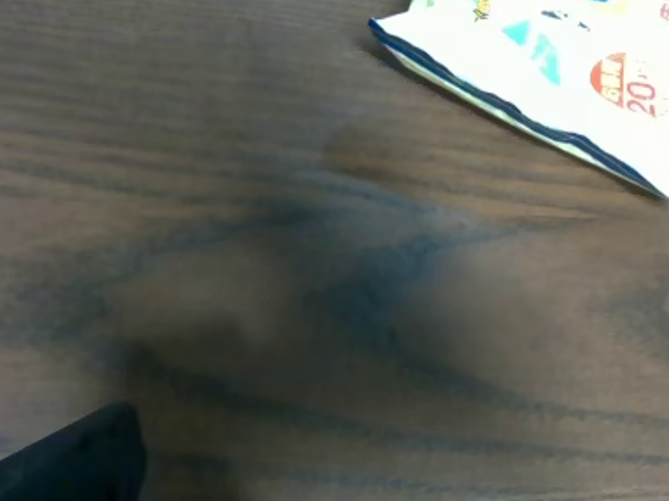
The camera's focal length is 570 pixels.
### what depth is the bag near [547, 25] at
21.0 centimetres.

### How far must I translate sideways so my jaws align with the bag near [547, 25]?
5.1 centimetres to the right.

### Relative to the claw's center line in the wrist camera, how far up or down is the bag near [547, 25]?
5.0 centimetres up.

